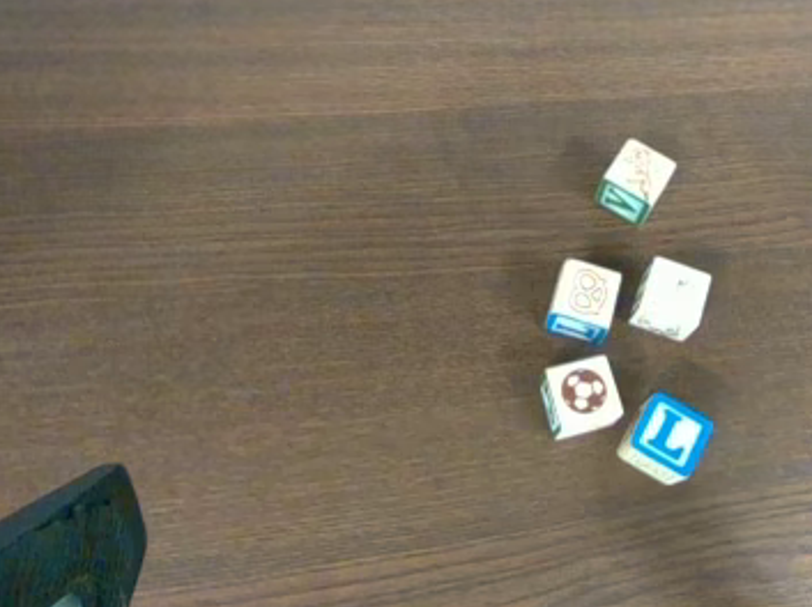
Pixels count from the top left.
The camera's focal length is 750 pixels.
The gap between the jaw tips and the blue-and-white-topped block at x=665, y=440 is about 0.265m.
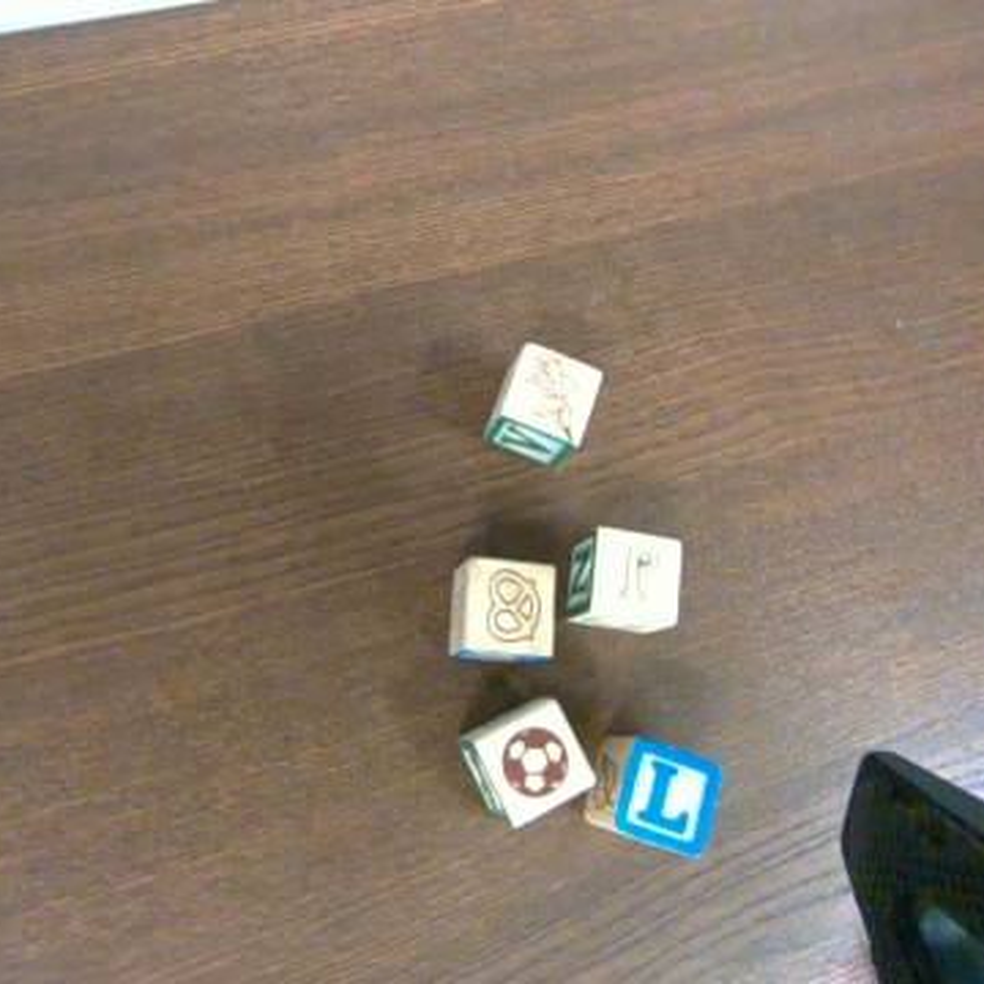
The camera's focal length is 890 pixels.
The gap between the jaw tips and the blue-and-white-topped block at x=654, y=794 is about 0.209m.
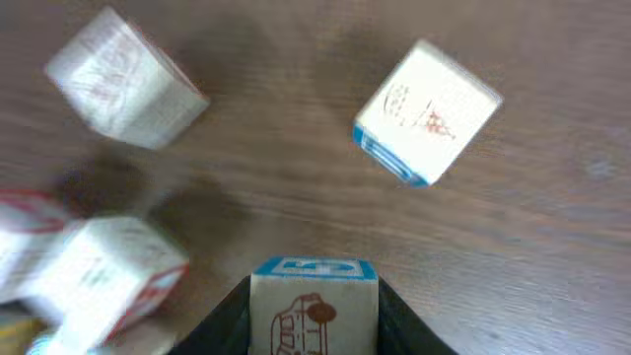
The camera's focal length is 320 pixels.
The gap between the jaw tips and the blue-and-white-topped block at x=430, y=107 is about 0.066m.
